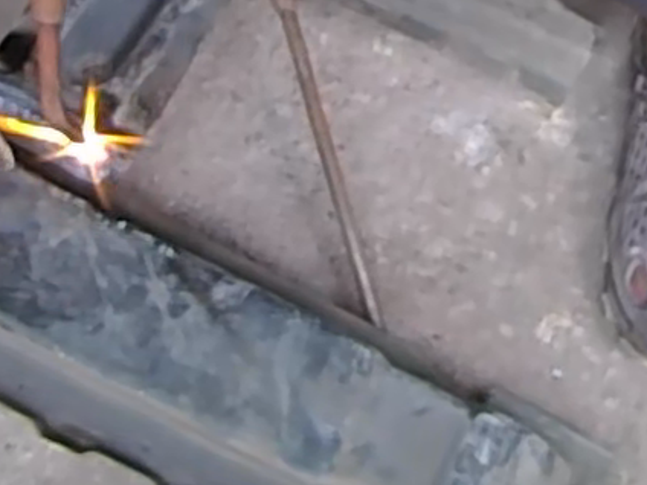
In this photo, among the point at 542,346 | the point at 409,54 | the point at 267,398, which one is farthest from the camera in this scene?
the point at 409,54

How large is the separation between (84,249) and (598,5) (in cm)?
38.3

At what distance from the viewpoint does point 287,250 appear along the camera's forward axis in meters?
0.588

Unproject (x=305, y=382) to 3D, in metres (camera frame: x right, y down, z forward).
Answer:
(-0.008, 0.065, 0.472)

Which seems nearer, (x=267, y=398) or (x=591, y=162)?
(x=267, y=398)

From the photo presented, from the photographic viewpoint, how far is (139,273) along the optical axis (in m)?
0.468

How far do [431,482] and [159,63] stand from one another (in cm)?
25.0

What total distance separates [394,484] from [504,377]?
0.121 metres

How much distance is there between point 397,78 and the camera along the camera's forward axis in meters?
0.630

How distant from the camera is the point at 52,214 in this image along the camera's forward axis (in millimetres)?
468

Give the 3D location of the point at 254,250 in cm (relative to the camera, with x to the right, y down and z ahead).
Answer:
(-4.1, 0.5, 58.6)

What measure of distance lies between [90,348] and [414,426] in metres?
0.155

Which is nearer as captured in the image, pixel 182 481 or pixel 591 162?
pixel 182 481

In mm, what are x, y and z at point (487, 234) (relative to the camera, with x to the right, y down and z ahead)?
(96, -5, 601)

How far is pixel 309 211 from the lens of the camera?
0.594 metres

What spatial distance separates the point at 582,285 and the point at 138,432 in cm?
26.9

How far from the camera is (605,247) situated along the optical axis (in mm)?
601

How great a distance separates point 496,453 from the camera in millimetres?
485

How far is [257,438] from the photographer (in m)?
0.461

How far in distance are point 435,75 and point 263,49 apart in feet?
0.356

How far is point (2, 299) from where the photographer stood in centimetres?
45.7

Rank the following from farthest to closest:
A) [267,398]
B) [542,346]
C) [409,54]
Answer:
[409,54]
[542,346]
[267,398]
